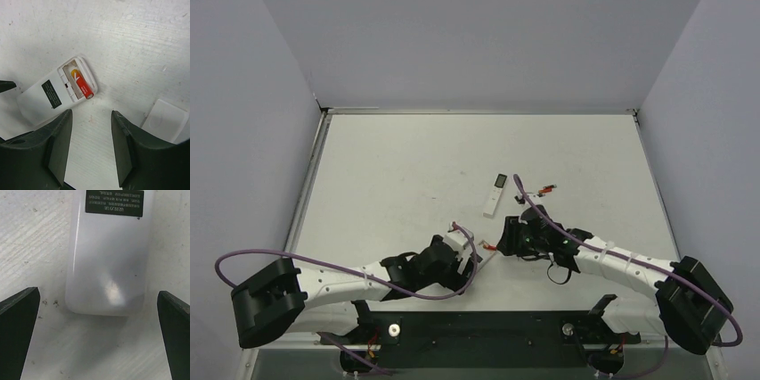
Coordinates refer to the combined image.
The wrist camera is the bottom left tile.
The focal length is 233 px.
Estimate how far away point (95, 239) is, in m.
0.146
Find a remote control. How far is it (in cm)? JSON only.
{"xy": [109, 260], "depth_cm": 14.8}
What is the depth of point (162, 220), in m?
0.169
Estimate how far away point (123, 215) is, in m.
0.147
